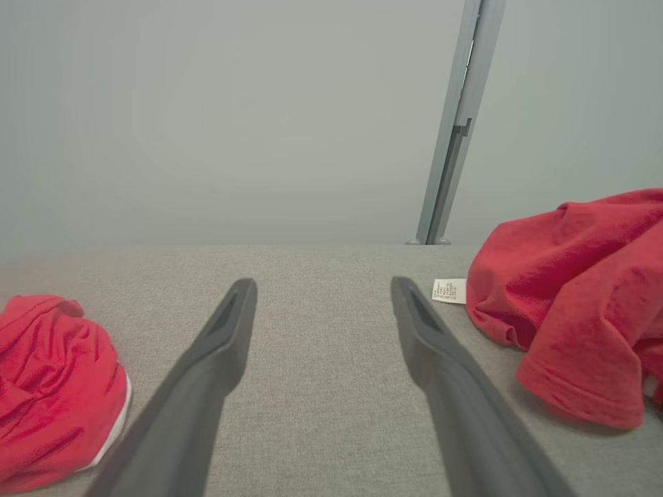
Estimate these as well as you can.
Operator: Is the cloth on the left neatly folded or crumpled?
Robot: Crumpled in a heap
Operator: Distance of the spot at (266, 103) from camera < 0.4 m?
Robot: no
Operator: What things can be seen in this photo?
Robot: Two red pieces of cloth, one with a white tag, lie on a grey surface, with a metal post, a pale wall and two gripper fingers also in view.
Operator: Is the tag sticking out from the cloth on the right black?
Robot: No, the tag beside the cloth on the right is white with small print on it.
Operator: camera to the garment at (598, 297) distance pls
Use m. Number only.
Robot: 0.19
